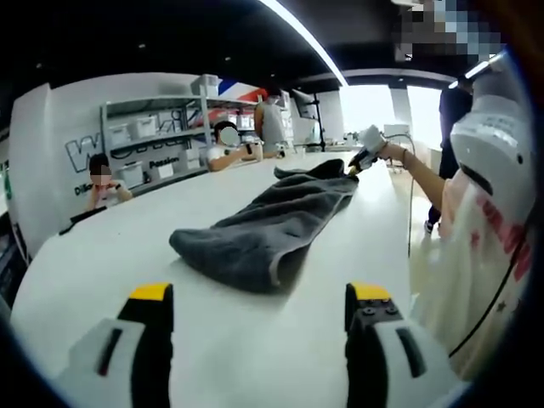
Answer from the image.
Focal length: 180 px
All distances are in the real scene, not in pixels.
Next, the distance between pixel 164,142 and pixel 377,234. A rough figure will do. about 340 centimetres
Which is farther from the spot the photo was taken from, pixel 164,142 or pixel 400,94? pixel 400,94
If you measured from the camera, would pixel 265,267 or pixel 377,234 be closer? pixel 265,267
Report the depth value at pixel 216,212. A rough figure will do. about 44 centimetres
What's farther from the viewpoint: pixel 195,98 or pixel 355,264? pixel 195,98
I need the actual distance from pixel 355,264 to pixel 265,267, not the on-screen one. A rough figure will do. about 12 centimetres
